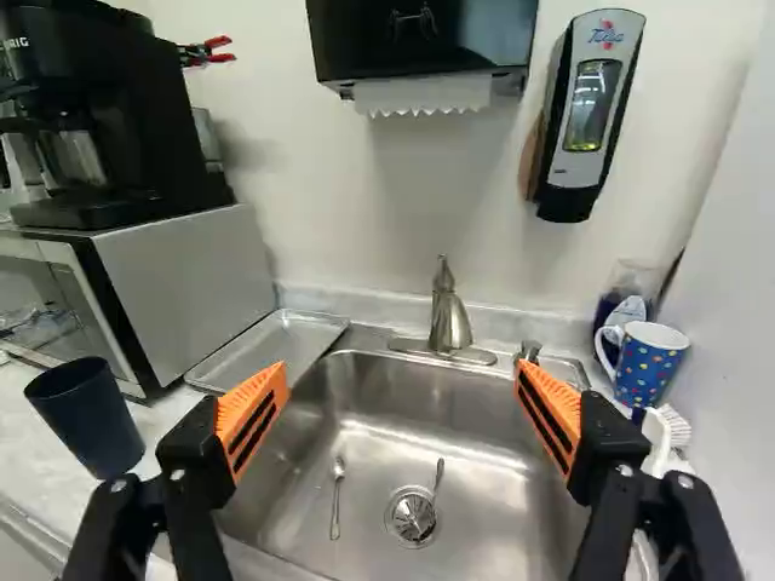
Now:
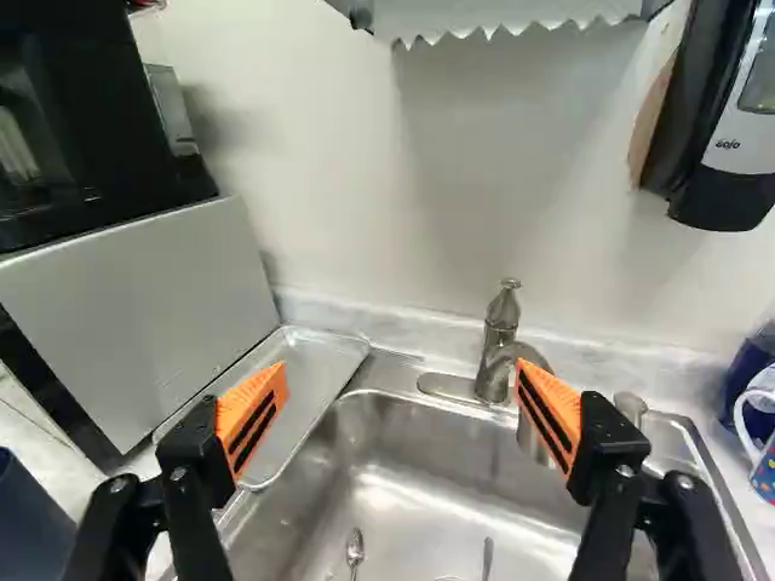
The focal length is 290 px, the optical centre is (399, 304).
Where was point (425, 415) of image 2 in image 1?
[393, 367]
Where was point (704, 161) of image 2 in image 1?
[548, 181]
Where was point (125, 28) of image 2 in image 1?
[181, 82]
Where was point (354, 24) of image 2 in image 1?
[342, 97]
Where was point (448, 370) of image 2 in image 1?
[410, 336]
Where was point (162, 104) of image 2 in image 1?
[201, 136]
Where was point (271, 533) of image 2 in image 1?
[277, 442]
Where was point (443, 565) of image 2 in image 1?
[406, 478]
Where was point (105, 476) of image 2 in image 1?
[145, 407]
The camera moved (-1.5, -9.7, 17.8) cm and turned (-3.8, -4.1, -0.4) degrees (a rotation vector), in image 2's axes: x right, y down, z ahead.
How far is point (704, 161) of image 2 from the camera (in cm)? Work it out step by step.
Same point in image 1: (548, 181)
Lens distortion: too large to triangulate
Estimated depth ≈ 28.1 cm
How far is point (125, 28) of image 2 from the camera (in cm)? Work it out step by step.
Same point in image 1: (181, 82)
Lens distortion: too large to triangulate
Estimated depth ≈ 34.4 cm
